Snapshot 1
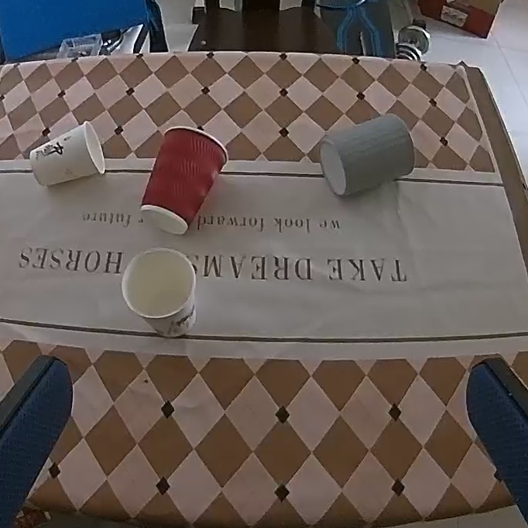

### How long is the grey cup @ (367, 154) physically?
Roughly 12 cm

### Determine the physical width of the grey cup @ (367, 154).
Roughly 8 cm

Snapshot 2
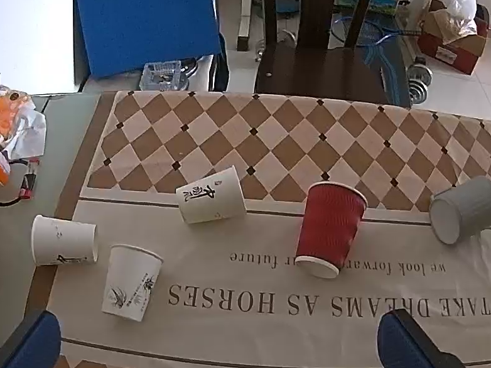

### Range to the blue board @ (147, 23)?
Roughly 114 cm

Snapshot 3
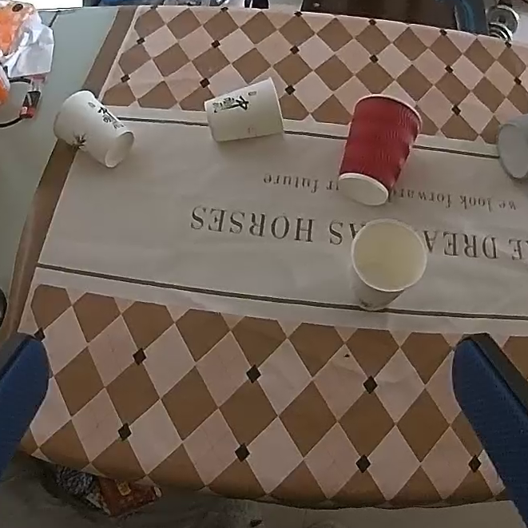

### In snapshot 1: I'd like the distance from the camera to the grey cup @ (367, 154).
Roughly 57 cm

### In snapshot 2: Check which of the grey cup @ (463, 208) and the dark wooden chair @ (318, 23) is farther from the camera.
The dark wooden chair

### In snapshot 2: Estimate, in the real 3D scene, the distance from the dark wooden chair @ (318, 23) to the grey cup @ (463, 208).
Roughly 99 cm

